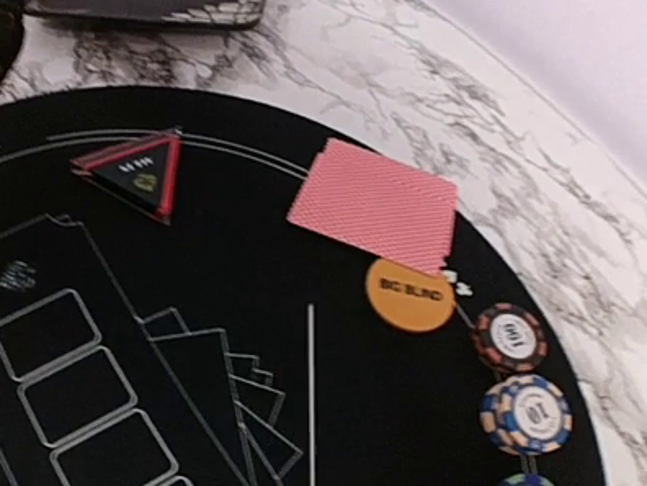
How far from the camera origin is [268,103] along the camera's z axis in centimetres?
37.2

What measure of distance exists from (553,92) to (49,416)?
0.470m

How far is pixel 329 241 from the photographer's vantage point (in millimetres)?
309

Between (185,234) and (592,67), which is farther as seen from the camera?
(592,67)

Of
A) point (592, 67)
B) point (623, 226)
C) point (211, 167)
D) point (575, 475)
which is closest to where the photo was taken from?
point (575, 475)

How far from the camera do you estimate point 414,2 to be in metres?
0.516

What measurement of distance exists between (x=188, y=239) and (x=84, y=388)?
96mm

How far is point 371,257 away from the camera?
12.11 inches

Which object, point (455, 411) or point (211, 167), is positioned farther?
point (211, 167)

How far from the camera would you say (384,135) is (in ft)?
1.243

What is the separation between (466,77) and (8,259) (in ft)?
1.217

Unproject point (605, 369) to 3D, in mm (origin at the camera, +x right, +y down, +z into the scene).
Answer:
(170, 73, 304)

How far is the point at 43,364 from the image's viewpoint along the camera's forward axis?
230mm

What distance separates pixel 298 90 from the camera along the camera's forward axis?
0.388m

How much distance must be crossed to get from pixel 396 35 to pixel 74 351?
0.369 meters

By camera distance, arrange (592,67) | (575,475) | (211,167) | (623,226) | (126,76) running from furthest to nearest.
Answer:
1. (592,67)
2. (623,226)
3. (126,76)
4. (211,167)
5. (575,475)

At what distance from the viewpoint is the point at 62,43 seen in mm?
373

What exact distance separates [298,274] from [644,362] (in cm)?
22.7

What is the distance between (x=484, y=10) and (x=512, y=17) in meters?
0.032

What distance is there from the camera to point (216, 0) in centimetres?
42.4

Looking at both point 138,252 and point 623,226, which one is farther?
point 623,226

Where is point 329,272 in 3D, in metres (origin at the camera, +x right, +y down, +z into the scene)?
(0.003, 0.015, 0.296)

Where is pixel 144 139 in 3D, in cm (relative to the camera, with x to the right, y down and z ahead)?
(-10.3, -6.1, 31.3)
